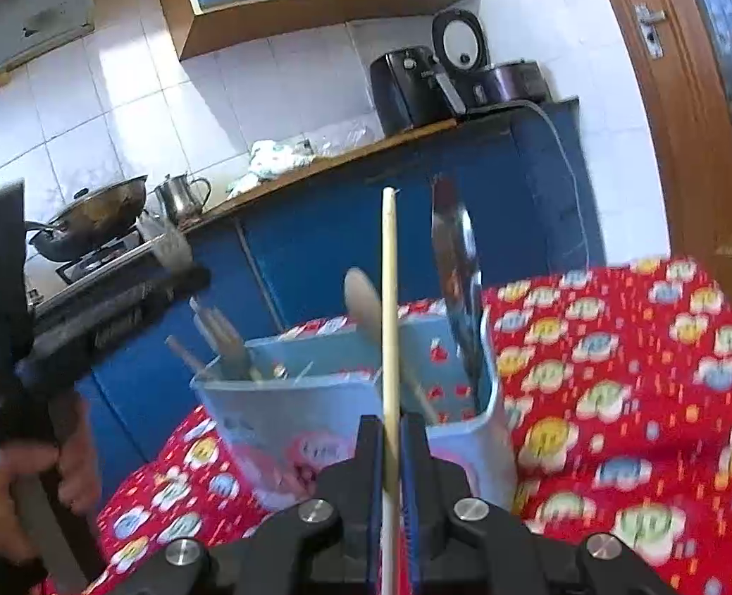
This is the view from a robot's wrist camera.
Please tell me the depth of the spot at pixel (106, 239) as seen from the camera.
about 33.6 in

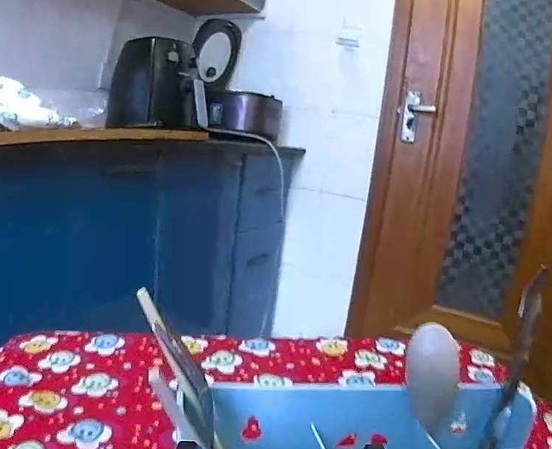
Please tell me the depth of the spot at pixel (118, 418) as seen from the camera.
about 12.2 in

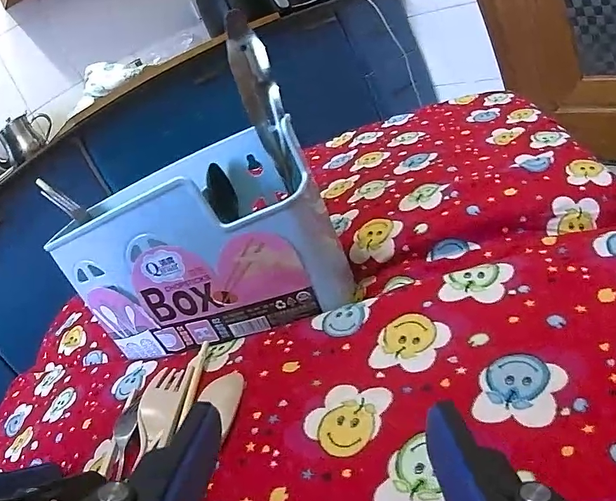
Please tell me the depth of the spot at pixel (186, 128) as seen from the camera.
about 35.5 in

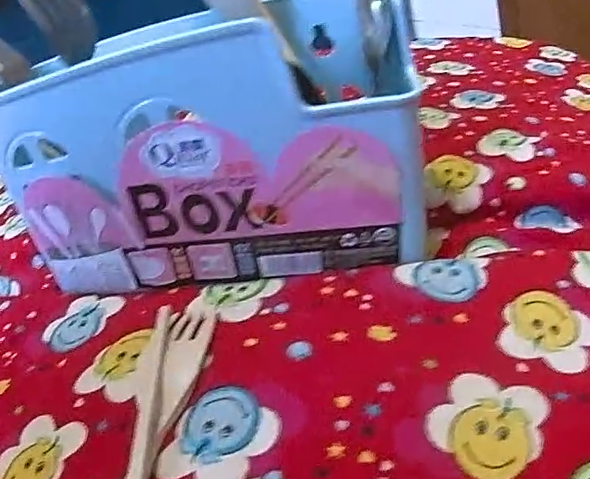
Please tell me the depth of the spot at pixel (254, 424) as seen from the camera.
about 6.1 in

